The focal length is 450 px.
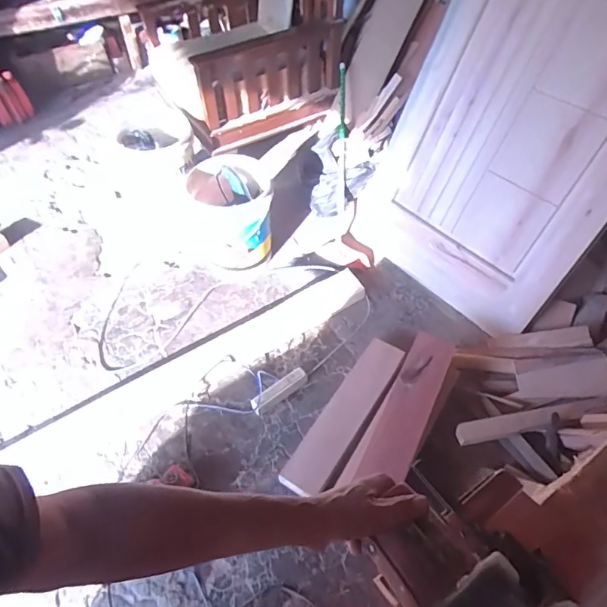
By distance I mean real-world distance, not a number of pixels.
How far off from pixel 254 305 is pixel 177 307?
29.3cm

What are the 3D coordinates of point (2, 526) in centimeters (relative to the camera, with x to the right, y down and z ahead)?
(-19.9, 14.8, 30.0)

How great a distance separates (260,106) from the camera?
1.985 meters

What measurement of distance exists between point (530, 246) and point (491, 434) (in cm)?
62.7

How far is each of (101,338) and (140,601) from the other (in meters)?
0.847

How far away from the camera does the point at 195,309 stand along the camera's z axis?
1.702 m

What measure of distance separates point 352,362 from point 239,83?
1223 mm

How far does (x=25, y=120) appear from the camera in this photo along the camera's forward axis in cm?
241.6

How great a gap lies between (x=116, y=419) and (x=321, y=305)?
0.792 meters

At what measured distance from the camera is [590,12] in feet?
4.110

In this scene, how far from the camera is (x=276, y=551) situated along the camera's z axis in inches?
48.41

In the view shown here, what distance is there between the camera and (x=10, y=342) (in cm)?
162.0

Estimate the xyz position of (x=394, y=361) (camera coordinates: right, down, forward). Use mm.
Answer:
(298, 192, 1494)

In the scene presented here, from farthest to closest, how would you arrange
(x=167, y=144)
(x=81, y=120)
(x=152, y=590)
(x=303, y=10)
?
(x=81, y=120), (x=303, y=10), (x=167, y=144), (x=152, y=590)

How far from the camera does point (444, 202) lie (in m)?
1.644

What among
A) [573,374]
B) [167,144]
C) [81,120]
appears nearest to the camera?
[573,374]

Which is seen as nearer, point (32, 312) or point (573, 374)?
point (573, 374)

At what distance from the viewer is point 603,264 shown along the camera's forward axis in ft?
5.167

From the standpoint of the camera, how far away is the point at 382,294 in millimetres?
1769

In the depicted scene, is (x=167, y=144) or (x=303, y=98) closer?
(x=167, y=144)

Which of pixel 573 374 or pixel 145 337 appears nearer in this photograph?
pixel 573 374

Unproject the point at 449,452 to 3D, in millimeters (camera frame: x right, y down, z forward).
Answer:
(451, 461, 1406)

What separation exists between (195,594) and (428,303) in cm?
120.2
